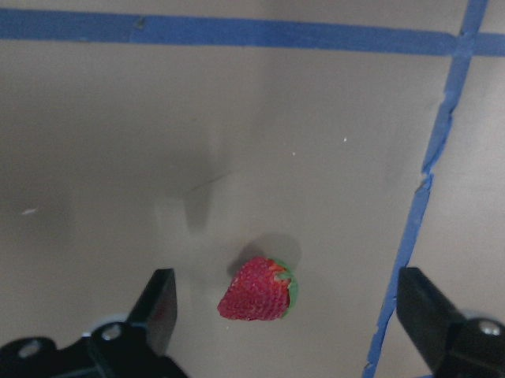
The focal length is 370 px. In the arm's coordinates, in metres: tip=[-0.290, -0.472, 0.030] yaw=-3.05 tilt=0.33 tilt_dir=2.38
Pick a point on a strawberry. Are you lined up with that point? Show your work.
Strawberry: pixel (259, 289)
Spot straight below the gripper: (269, 238)
Error right in the image ≈ -0.010 m
Error up in the image ≈ -0.011 m
Image right, in the arm's axes = (cos(yaw), sin(yaw)) = (cos(-3.05), sin(-3.05)) = (-0.996, -0.091)
Image up, in the arm's axes = (-sin(yaw), cos(yaw)) = (0.091, -0.996)
Move = error right × image right + error up × image up = -0.010 × (-0.996, -0.091) + (-0.011) × (0.091, -0.996) = (0.009, 0.012) m
Goal = tip + move = (-0.290, -0.472) + (0.009, 0.012) = (-0.281, -0.460) m
Length of the move = √(0.009² + 0.012²) = 0.015 m
Lined up (within 0.02 m)? 0.015 < 0.02, so yes
